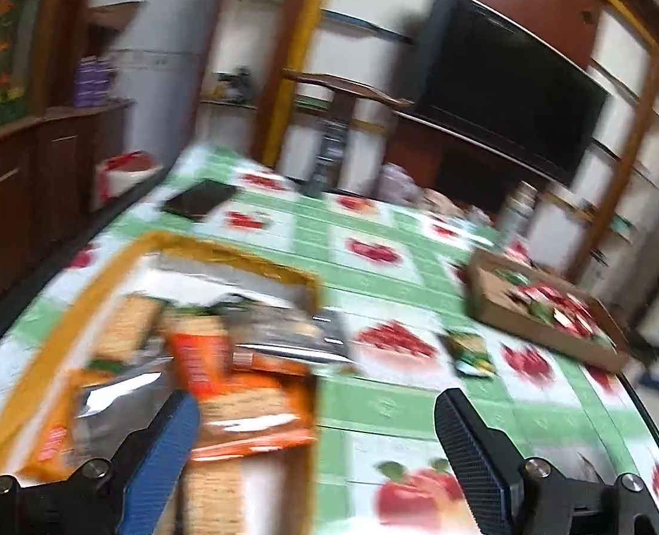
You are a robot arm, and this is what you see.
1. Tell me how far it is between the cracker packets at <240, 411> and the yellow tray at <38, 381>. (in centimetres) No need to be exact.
14
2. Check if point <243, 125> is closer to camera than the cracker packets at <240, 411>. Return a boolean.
false
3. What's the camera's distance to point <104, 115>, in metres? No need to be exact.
1.22
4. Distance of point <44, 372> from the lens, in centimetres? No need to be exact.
18
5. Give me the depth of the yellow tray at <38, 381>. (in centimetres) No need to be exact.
17
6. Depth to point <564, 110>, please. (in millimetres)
1563
